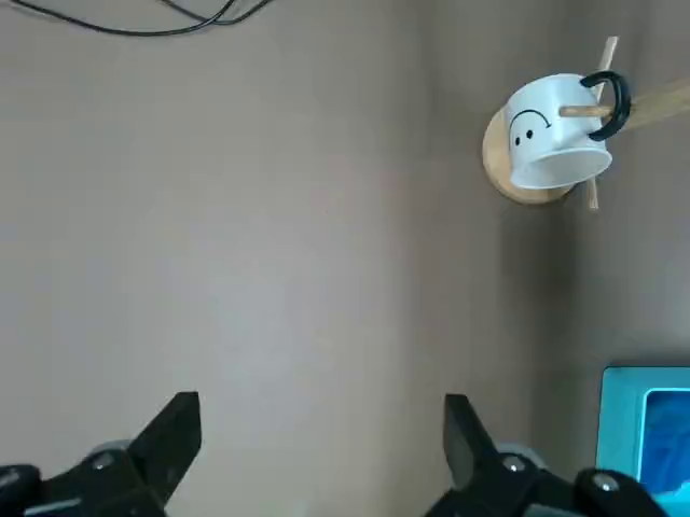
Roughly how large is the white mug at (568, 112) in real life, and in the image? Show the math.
Physical size: about 11.0 cm
Endpoints: (565, 73), (574, 183)
Size in the image = sqrt((574 - 565)^2 + (183 - 73)^2) = 110 px
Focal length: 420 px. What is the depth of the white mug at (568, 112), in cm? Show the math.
Distance = focal length * physical size / size in the image = 420 * 11.0 / 110 = 42.0 cm
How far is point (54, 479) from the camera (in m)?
0.100
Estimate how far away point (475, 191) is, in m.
0.606
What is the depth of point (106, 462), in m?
0.096
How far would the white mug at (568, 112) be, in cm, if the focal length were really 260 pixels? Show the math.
Distance = focal length * physical size / size in the image = 260 * 11.0 / 110 = 26.0 cm
